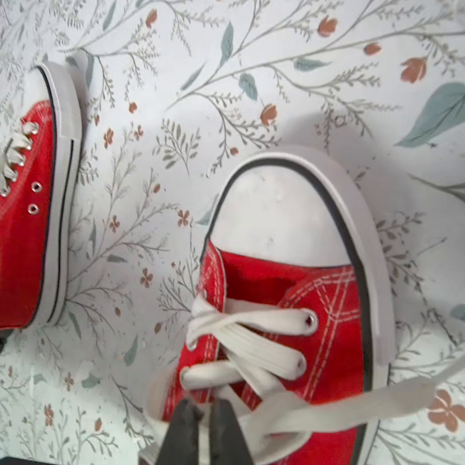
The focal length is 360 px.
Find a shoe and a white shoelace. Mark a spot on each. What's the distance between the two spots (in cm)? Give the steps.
Shoe: pixel (13, 285), depth ~ 31.6 cm
White shoelace: pixel (2, 173), depth ~ 33.4 cm
Gap across the image ~ 9.5 cm
Depth gap = 33.4 - 31.6 = 1.8 cm
Straight-line distance = sqrt(gap across the image**2 + depth gap**2) = sqrt(9.5**2 + 1.8**2) = 9.7 cm
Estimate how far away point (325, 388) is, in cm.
13.6
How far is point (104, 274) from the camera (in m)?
0.310
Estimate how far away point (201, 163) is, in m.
0.251
